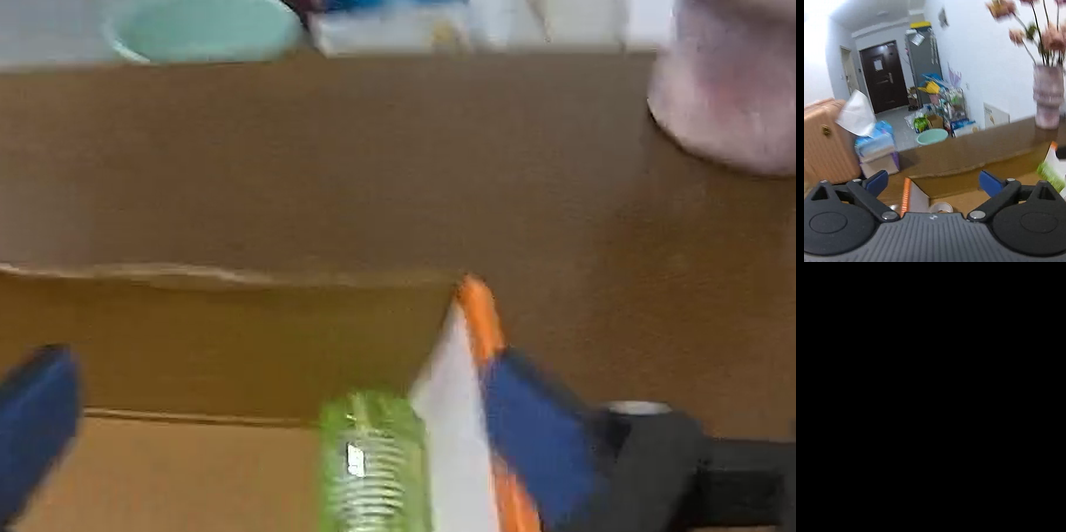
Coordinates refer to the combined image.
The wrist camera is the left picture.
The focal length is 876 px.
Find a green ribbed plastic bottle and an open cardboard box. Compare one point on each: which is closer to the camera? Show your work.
Green ribbed plastic bottle: at (373, 497), depth ≈ 24.0 cm
Open cardboard box: at (48, 320), depth ≈ 27.1 cm
Comparison: 24.0 < 27.1
Closer: green ribbed plastic bottle
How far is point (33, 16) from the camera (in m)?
2.459
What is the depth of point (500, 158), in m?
0.435
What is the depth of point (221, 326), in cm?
26.5
